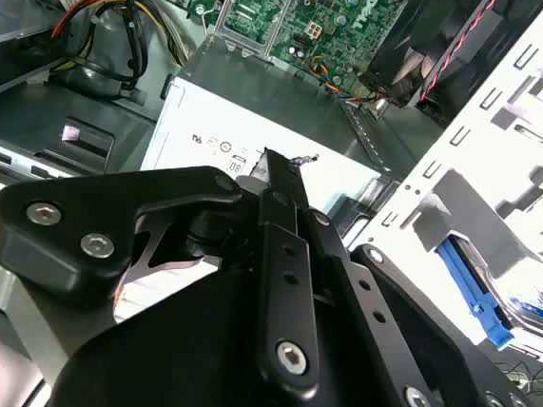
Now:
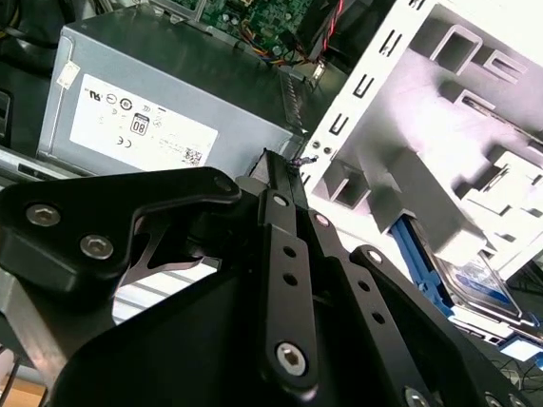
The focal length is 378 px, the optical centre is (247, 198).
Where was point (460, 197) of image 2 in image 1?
[503, 217]
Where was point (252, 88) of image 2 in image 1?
[330, 125]
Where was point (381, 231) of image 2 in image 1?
[428, 250]
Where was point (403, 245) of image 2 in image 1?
[452, 265]
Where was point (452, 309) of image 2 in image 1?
[511, 332]
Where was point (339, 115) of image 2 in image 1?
[434, 162]
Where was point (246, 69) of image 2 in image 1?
[316, 103]
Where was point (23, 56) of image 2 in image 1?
[88, 84]
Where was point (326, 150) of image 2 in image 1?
[417, 192]
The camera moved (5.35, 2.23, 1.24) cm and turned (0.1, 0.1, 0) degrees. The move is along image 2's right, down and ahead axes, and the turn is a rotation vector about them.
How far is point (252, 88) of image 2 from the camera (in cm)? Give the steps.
In image 1: (330, 125)
Lens distortion: small
Corrected for the turn = (330, 125) rotated by (-0.1, -0.1, 0) degrees = (329, 126)
Shift in x = 329 - 252 = 77 px
Pixels from centre = 329 - 247 = 82 px
Depth = (focal length * move right - pixels from centre * move ahead) / shift = (378 * 5.35 - 82 * 1.24) / 77 = (2022.3 - 101.68) / 77 = 1920.62 / 77 = 24.9 cm
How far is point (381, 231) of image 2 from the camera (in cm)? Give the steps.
In image 1: (428, 250)
Lens distortion: small
Corrected for the turn = (428, 250) rotated by (-0.1, -0.1, 0) degrees = (427, 251)
Shift in x = 427 - 381 = 46 px
Pixels from centre = 427 - 247 = 180 px
Depth = (focal length * move right - pixels from centre * move ahead) / shift = (378 * 5.35 - 180 * 1.24) / 46 = (2022.3 - 223.2) / 46 = 1799.1 / 46 = 39.1 cm
